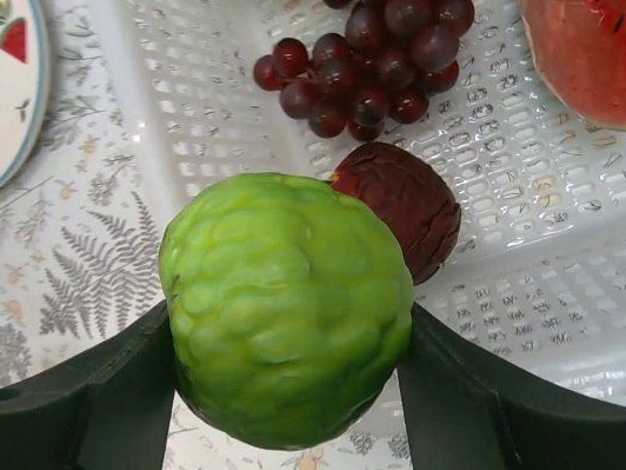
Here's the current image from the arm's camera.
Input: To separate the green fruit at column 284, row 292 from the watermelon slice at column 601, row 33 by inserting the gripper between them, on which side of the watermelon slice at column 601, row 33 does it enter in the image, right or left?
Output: Left.
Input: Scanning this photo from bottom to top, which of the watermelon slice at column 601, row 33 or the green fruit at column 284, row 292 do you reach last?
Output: The watermelon slice.
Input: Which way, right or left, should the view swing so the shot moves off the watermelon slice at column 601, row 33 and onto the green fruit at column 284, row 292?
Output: Left.
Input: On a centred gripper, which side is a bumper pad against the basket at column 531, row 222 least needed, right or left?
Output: Left.
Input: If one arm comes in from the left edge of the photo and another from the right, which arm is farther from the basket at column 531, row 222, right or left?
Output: Left.
